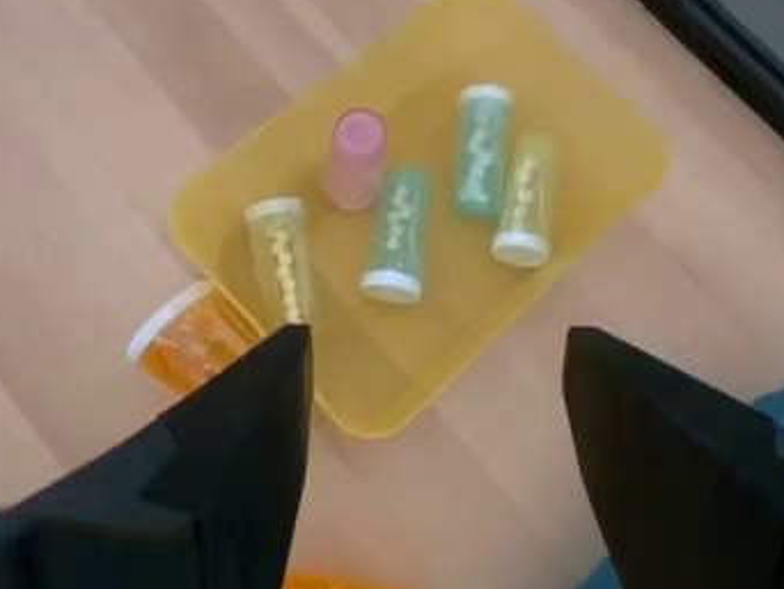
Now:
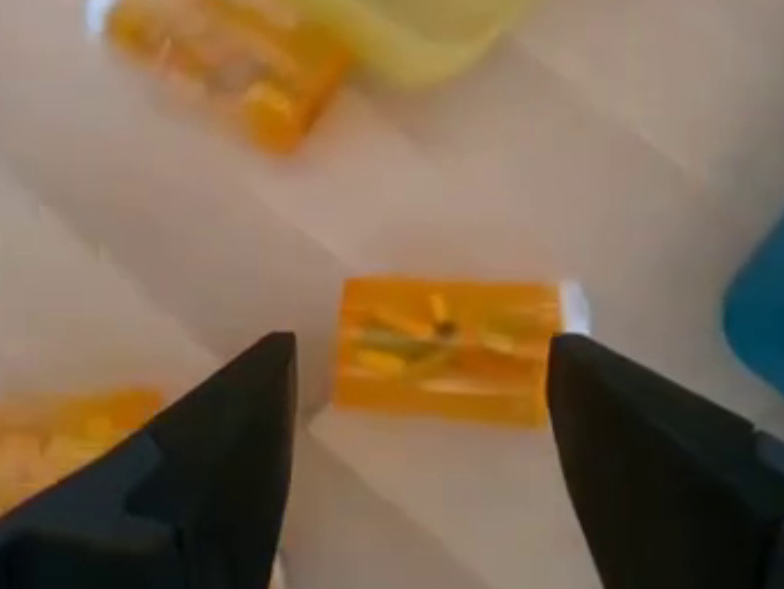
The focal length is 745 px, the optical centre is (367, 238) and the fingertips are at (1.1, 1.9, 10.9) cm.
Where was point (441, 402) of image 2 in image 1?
out of view
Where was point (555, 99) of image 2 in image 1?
[451, 454]
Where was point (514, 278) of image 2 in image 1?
[392, 588]
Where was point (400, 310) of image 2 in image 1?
out of view
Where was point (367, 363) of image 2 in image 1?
out of view
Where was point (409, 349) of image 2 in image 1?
out of view
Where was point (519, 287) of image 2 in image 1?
out of view
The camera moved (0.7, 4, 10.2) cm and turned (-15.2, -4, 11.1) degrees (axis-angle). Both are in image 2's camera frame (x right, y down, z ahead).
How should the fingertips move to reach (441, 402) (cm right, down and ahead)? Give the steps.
Match in image 1: out of view, so can't triangulate
Estimated depth: about 21.9 cm
Right of the camera = (x - centre x) * depth / focal length = (441 - 367) * 21.9 / 745 = 2.2 cm
Down from the camera = (y - centre y) * depth / focal length = (402 - 238) * 21.9 / 745 = 4.8 cm
Offset = (right, down, depth) - fingertips = (2.2, 4.8, 21.9) - (1.1, 1.9, 10.9) = (1.1, 2.9, 11.0) cm
Would closing now pinch that exact spot? no
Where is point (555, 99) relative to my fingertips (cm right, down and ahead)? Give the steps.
Match in image 1: (451, 454)
Lens distortion: small
With the camera's turn undone = (451, 454) rotated by (15.2, 4, -11.1) degrees = (520, 229)
Disparity in y = 229 - 99 = 130 px
Pixels from centre = 229 - 238 = -9 px
Depth = (focal length * move down - pixels from centre * move ahead) / disparity = (745 * 4 - (-9) * 10.2) / 130 = (2980 - (-91.8)) / 130 = 3071.8 / 130 = 23.6 cm
Right of the camera = (x - centre x) * depth / focal length = (555 - 367) * 23.6 / 745 = 6.0 cm
Down from the camera = (y - centre y) * depth / focal length = (99 - 238) * 23.6 / 745 = -4.4 cm
Offset = (right, down, depth) - fingertips = (6.0, -4.4, 23.6) - (1.1, 1.9, 10.9) = (4.9, -6.3, 12.7) cm
Would closing now pinch that exact spot? no
